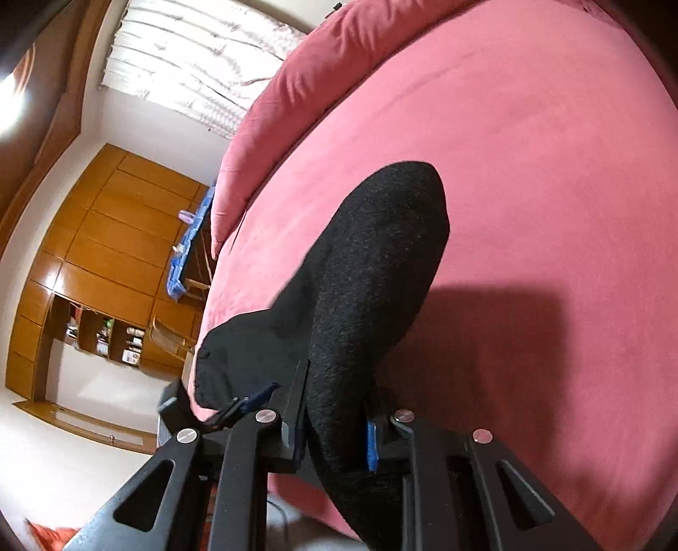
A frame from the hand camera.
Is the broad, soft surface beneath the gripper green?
No, the surface is pink.
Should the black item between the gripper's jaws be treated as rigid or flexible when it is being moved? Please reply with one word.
Flexible
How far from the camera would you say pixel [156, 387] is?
2707 mm
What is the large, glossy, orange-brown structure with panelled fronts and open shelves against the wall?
It is a wooden cupboard unit.
